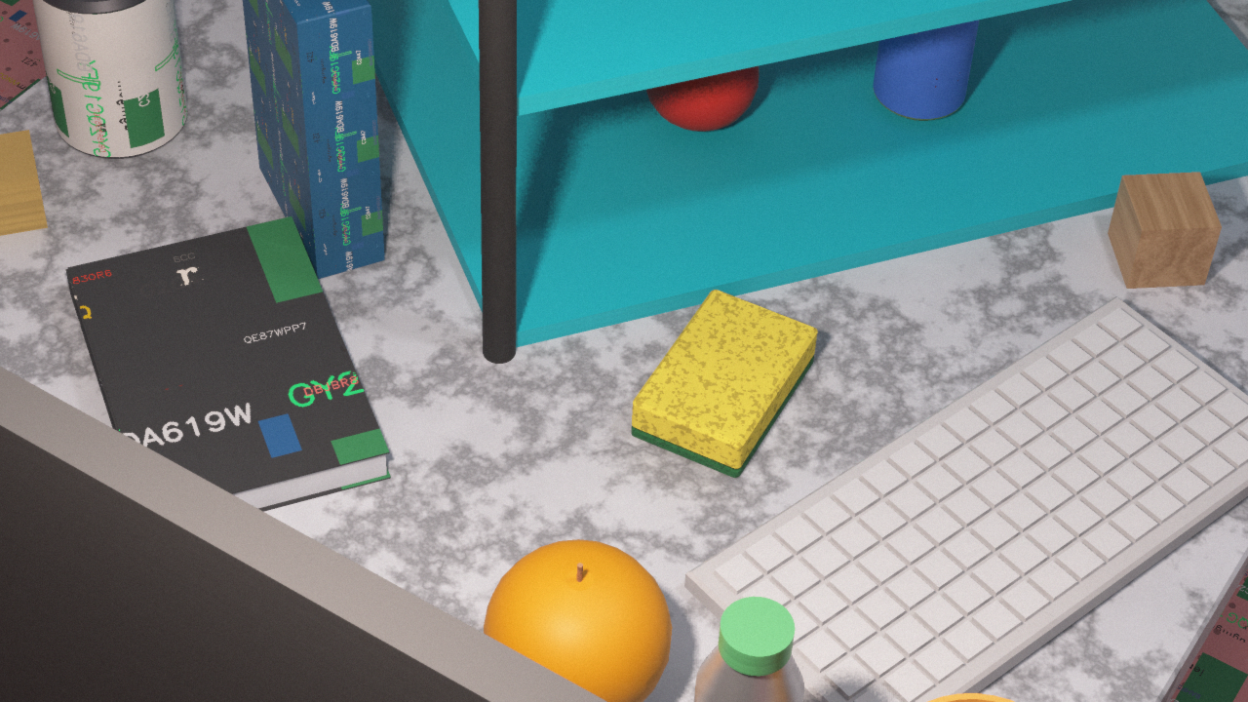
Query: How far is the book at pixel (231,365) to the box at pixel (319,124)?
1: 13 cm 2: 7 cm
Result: 1
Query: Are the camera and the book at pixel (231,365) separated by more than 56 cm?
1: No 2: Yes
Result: 2
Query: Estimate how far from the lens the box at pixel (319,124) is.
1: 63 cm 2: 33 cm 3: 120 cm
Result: 3
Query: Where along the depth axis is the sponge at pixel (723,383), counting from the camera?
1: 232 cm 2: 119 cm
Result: 2
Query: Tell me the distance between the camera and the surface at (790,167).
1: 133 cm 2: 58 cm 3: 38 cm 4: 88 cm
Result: 1
